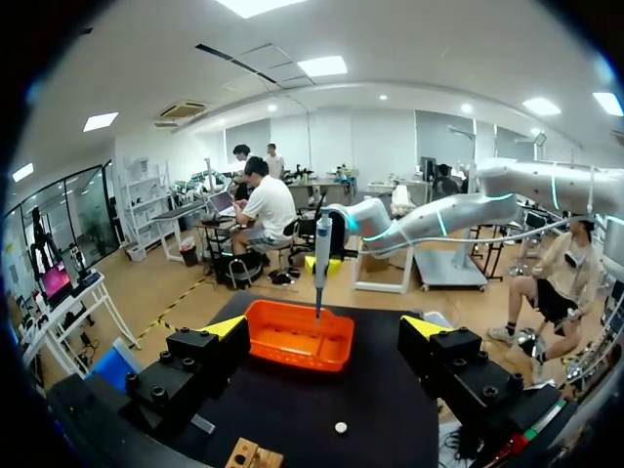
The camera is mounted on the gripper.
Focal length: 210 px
Prompt: please estimate depth for the spot at <349, 366>
(Unit: m)
Response: 0.43 m.

Prompt: What's the z-distance of the spot at <298, 276> from the camera, in m?
Response: 2.30 m.

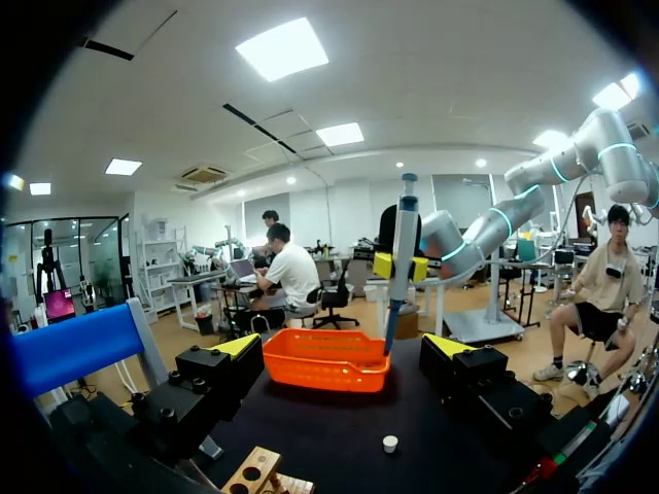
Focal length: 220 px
Prompt: please estimate depth for the spot at <335, 257>
(Unit: m)
Response: 4.14 m.

Prompt: What's the z-distance of the spot at <412, 125> from the camera, in m?
Response: 2.56 m.

